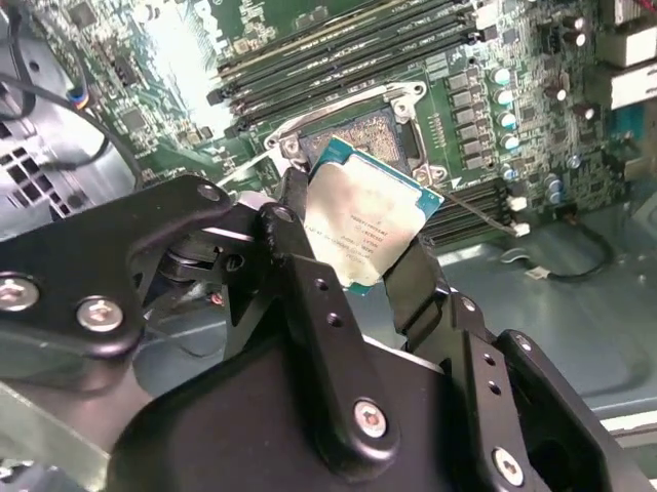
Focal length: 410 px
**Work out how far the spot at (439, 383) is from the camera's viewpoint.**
The spot at (439, 383) appears at a camera distance of 3.5 inches.

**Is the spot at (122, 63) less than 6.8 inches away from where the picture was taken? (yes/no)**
No

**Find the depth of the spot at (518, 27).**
The spot at (518, 27) has a depth from the camera of 8.6 inches.

